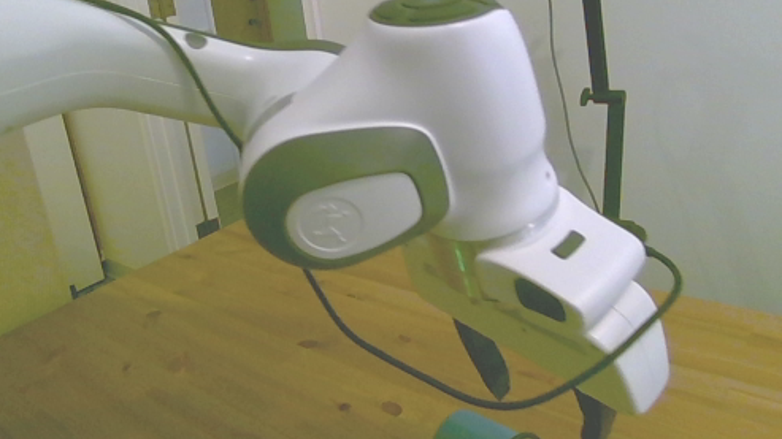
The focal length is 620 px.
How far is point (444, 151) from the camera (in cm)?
32.1
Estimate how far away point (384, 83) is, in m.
0.309
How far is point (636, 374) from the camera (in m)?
0.336
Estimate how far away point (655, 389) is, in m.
0.349
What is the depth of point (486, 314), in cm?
42.7
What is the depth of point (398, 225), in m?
0.319
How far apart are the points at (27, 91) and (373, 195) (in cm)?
19.3
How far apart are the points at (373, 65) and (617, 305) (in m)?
0.187
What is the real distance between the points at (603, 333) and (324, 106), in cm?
19.0
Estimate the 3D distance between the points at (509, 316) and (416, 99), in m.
0.179
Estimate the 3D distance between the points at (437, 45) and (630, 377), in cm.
20.8
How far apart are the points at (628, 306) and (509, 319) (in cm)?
8.7
